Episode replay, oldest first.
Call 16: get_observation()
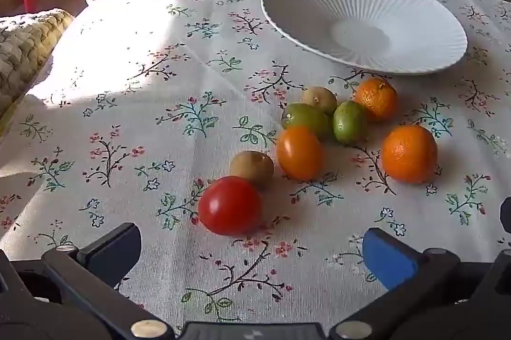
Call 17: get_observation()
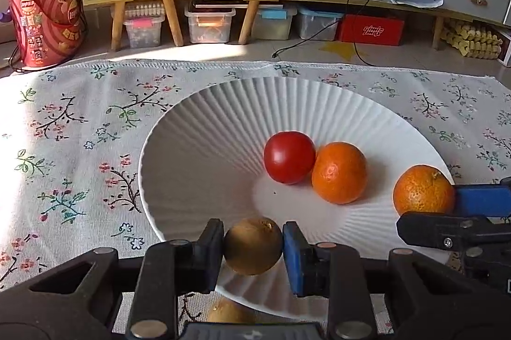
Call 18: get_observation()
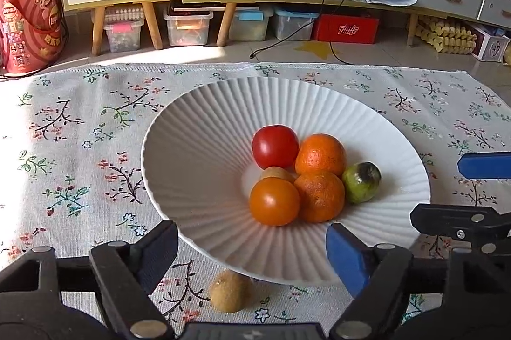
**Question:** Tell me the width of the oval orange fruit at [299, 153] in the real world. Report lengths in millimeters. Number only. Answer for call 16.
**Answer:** 32

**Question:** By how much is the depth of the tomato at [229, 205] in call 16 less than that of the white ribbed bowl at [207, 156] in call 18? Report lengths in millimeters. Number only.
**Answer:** 66

